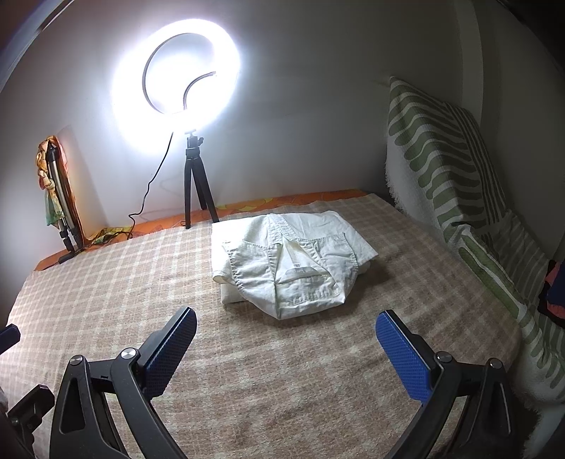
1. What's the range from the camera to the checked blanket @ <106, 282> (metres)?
0.307 metres
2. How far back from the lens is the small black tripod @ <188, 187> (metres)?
0.431 metres
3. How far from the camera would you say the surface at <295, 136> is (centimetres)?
52.0 centimetres
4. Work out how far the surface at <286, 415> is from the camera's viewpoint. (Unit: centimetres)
17.3 centimetres
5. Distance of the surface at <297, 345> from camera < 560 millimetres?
yep
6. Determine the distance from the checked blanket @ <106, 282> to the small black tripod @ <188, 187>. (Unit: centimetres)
26.2 centimetres
